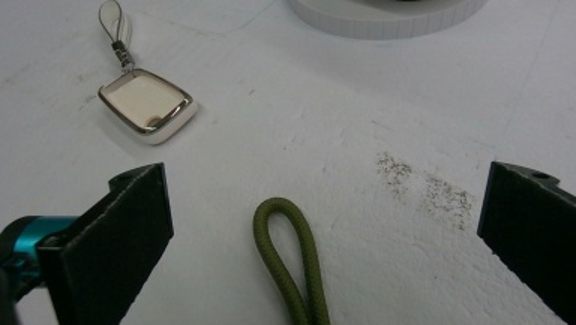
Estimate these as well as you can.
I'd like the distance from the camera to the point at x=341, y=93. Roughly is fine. About 208 mm.
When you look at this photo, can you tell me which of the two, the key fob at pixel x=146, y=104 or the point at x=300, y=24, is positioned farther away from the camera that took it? The point at x=300, y=24.
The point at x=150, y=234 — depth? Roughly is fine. About 84 mm.
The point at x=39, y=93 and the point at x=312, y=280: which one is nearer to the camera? The point at x=312, y=280.
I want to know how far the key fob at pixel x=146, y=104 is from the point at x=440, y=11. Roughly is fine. About 207 mm.
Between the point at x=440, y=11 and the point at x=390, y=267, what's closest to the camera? The point at x=390, y=267.
